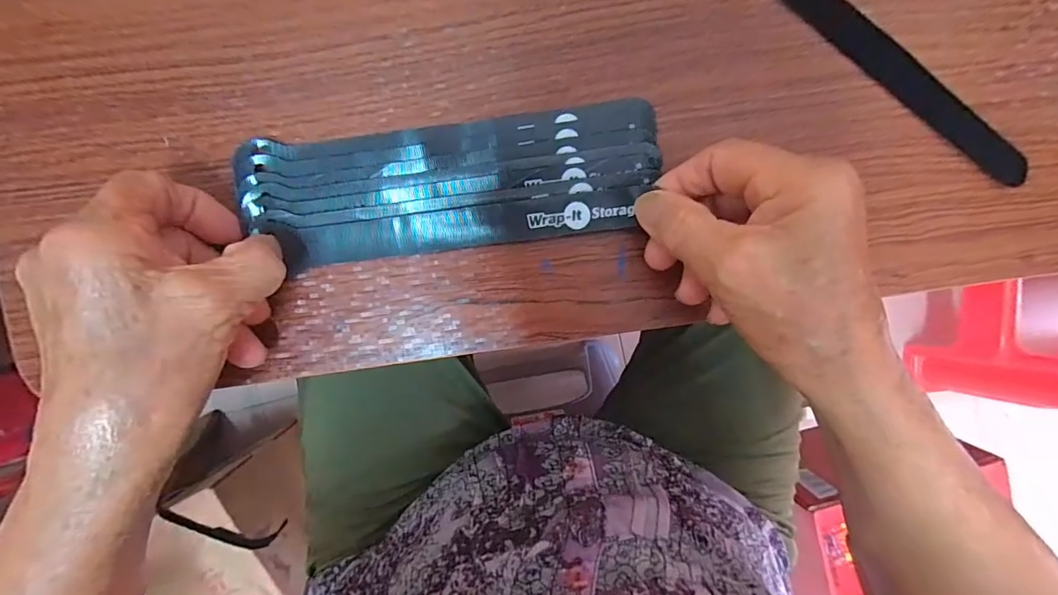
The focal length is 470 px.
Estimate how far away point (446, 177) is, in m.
0.22
